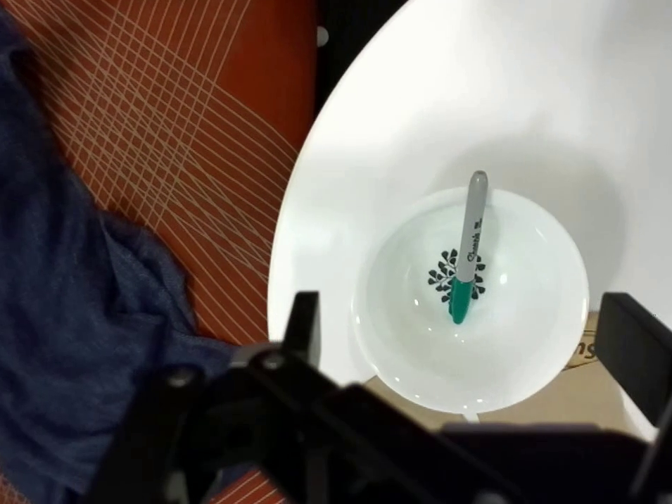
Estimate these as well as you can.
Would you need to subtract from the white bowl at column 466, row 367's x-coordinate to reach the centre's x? yes
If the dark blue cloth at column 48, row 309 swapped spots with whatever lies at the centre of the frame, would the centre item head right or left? left
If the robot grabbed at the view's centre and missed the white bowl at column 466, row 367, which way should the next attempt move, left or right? right
